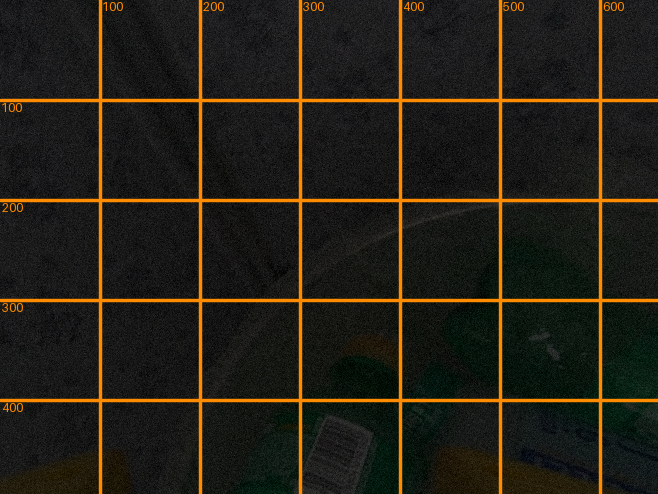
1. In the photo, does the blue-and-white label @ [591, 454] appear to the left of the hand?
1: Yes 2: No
2: No
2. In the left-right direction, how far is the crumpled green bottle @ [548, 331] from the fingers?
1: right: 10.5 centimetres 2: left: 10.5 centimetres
1: right: 10.5 centimetres
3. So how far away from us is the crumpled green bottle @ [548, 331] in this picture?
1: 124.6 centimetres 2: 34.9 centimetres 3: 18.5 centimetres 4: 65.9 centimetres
3: 18.5 centimetres
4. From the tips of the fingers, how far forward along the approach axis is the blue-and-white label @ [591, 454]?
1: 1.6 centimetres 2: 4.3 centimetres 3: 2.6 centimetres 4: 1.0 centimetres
2: 4.3 centimetres
